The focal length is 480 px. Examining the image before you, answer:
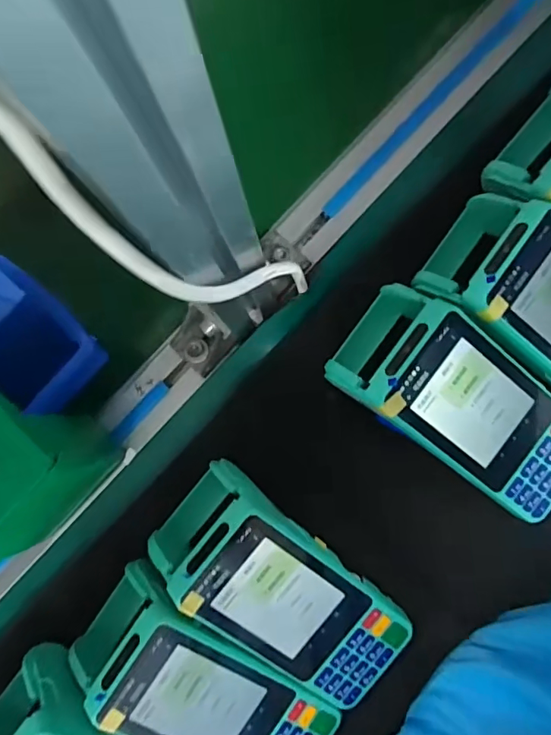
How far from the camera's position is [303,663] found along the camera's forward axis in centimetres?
29.3

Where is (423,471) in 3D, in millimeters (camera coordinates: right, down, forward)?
(104, 73, 333)

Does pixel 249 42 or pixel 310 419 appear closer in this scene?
pixel 310 419

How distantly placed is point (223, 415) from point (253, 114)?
285 mm

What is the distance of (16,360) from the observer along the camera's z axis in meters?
0.405

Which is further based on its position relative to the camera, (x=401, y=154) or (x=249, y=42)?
(x=249, y=42)

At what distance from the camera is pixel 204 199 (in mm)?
166

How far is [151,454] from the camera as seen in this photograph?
36.1cm

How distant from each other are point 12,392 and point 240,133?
307mm

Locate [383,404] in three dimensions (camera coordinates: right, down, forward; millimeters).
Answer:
(63, 22, 279)

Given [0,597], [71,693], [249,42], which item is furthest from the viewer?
[249,42]

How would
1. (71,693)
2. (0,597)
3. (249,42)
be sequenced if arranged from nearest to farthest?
(71,693) < (0,597) < (249,42)

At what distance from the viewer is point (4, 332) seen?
0.395m

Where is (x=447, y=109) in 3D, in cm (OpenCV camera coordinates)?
(12.9, -19.1, 36.9)

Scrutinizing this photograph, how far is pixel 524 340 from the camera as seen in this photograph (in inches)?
11.33

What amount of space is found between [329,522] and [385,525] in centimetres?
4.0

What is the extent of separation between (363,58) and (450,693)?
1.583 ft

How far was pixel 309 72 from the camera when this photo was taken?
1.461 ft

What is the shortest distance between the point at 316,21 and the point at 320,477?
0.381m

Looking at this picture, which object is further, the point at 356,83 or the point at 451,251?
the point at 356,83

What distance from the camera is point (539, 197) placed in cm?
29.1

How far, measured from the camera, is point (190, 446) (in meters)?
0.357
